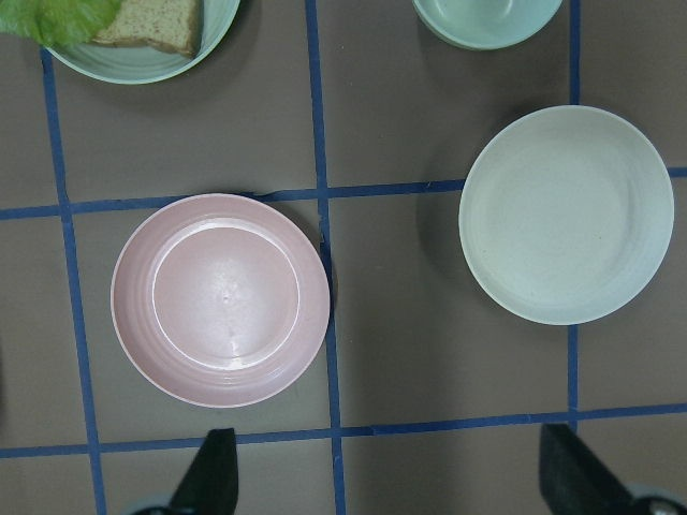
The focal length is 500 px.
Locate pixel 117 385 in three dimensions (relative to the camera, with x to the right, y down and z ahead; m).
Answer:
(-0.228, 0.126, 0.497)

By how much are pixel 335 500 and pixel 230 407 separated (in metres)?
0.151

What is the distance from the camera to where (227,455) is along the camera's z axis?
0.136 m

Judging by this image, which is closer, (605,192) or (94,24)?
(94,24)

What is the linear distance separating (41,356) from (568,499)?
1.675 ft

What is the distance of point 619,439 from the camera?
1.699 feet

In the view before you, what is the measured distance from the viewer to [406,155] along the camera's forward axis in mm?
476

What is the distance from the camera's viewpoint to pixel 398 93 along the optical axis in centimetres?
46.9

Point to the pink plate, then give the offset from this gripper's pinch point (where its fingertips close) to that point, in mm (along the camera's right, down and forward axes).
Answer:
(220, 299), offset (-136, -18, 328)

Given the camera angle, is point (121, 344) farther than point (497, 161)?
Yes

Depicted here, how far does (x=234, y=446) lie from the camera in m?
0.147

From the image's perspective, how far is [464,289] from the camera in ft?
1.619

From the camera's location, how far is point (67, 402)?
1.630 ft

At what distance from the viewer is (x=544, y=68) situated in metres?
0.470

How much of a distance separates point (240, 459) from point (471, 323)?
273 mm

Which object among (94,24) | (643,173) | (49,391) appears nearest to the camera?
(94,24)

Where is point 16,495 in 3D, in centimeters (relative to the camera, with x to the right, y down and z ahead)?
(-33.8, 24.2, 50.7)

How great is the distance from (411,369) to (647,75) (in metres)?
0.364
